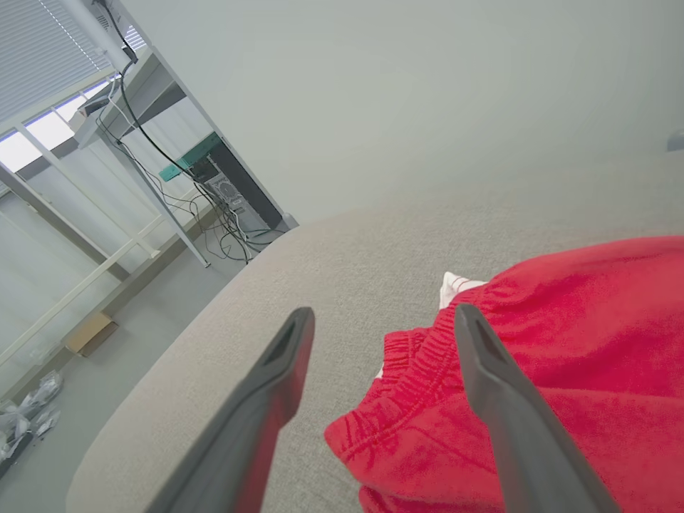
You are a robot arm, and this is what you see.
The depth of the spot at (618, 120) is 46.8cm.
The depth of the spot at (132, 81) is 102.2cm.
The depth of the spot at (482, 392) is 7.9cm.
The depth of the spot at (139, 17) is 82.2cm.
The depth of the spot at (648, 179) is 26.1cm.
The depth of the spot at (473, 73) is 55.0cm.
